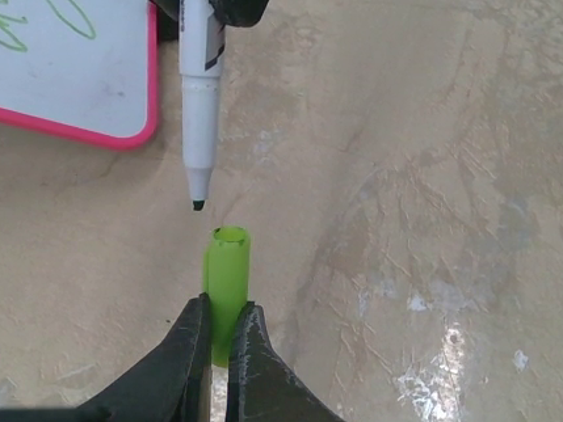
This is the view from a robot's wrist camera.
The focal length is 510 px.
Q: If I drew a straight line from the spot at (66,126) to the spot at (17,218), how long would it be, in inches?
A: 2.7
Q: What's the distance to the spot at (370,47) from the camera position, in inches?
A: 13.8
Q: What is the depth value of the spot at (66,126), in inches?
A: 10.2
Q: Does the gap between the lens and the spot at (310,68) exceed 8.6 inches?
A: Yes
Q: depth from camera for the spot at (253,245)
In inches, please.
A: 10.9
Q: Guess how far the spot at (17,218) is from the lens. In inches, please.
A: 11.3
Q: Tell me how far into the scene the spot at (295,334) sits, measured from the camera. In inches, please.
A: 9.9
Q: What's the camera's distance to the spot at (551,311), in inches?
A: 10.2
